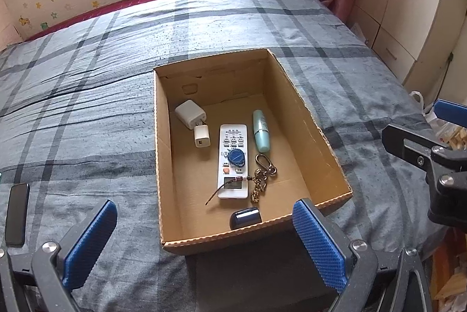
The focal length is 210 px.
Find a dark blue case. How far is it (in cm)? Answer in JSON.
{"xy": [245, 218], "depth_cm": 27.5}
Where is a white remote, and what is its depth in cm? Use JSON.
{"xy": [241, 193], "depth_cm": 32.1}
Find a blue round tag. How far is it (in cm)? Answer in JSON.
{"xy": [237, 157], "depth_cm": 34.1}
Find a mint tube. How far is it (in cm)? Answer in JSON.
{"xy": [261, 131], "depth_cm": 36.8}
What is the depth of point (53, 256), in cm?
5.7
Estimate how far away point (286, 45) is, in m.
0.561
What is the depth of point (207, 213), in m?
0.322
